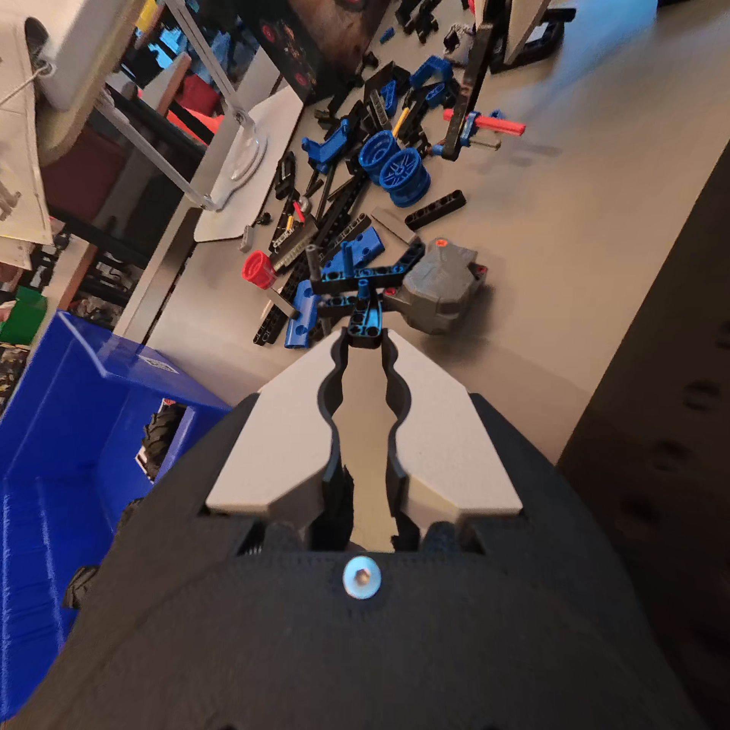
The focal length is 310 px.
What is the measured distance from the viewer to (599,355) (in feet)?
0.427

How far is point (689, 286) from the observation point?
0.109m

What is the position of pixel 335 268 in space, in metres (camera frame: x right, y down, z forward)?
(-0.023, -0.075, 0.238)

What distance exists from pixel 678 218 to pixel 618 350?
6.3cm

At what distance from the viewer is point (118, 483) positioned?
0.357 m

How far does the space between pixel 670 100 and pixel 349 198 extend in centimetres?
18.8

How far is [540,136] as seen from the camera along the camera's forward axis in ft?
0.579

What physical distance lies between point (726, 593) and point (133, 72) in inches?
231.84

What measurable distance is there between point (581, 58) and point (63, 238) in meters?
2.324

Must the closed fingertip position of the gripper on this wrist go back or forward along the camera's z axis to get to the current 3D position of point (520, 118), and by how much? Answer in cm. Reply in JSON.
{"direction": "forward", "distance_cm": 3.6}

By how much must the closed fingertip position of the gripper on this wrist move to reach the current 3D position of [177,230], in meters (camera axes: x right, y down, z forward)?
(-0.314, -0.210, 0.360)

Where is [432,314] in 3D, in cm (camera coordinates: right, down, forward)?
(3.2, -2.4, 14.3)

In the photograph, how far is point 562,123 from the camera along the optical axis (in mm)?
171

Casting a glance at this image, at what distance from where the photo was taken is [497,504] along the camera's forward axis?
0.063 m

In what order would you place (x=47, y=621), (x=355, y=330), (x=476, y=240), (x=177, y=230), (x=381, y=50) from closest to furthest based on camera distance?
1. (x=355, y=330)
2. (x=476, y=240)
3. (x=47, y=621)
4. (x=381, y=50)
5. (x=177, y=230)

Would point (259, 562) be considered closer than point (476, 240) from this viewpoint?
Yes

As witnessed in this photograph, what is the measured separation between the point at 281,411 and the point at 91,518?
0.402 metres

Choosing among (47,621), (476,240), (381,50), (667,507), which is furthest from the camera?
(381,50)

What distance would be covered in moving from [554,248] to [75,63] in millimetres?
382

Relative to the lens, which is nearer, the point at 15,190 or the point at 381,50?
the point at 15,190

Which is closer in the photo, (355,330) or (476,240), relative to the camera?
(355,330)

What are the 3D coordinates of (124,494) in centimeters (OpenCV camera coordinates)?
(-26.6, 14.3, 33.9)

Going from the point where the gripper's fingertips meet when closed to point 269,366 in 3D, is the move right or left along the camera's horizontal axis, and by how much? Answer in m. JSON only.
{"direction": "left", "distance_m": 0.081}

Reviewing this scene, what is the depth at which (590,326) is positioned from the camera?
0.135 m

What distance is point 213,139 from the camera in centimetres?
54.2

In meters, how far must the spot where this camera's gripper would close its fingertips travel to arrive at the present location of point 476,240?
0.093

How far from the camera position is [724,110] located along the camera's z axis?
0.426 feet
